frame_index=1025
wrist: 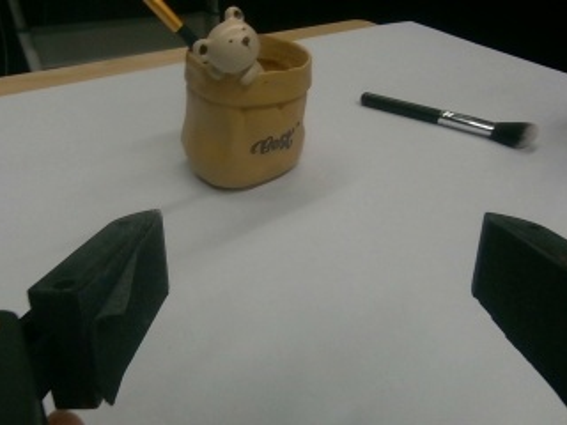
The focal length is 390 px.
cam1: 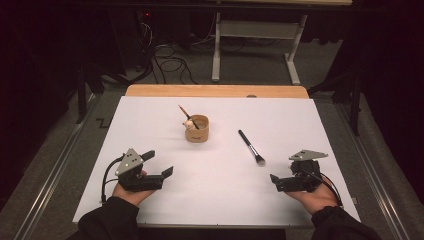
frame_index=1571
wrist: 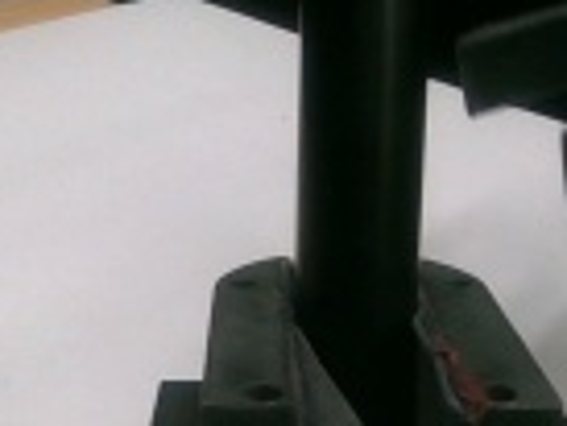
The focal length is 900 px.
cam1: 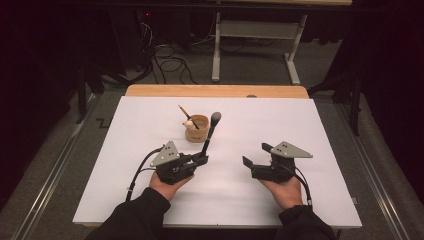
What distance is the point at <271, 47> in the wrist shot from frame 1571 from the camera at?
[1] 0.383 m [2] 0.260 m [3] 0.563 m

3

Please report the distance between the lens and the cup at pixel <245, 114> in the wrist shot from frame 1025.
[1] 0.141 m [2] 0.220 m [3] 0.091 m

2

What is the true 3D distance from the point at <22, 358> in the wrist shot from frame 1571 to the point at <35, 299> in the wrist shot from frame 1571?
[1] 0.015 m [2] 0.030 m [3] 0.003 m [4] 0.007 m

2

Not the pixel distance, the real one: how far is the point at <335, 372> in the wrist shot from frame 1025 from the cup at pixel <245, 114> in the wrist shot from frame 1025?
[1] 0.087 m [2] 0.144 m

2

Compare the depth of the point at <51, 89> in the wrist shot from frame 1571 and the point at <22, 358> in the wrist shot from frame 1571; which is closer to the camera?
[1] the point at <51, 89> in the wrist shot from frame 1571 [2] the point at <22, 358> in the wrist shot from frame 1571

2

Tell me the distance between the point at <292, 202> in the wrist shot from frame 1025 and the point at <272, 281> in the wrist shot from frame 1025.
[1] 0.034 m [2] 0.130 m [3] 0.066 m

3

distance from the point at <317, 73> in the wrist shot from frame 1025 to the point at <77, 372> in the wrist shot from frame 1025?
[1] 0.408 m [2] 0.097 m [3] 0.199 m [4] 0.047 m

1

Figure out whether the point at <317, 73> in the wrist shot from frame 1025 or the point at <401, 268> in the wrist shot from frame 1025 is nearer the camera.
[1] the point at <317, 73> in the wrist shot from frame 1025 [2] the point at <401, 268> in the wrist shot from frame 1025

2

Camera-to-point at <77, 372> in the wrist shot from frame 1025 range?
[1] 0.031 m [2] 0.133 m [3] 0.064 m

3

